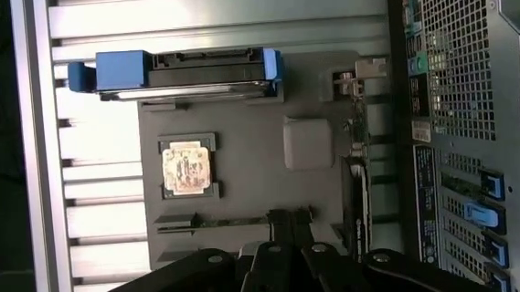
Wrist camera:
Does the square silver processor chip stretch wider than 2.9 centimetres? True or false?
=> true
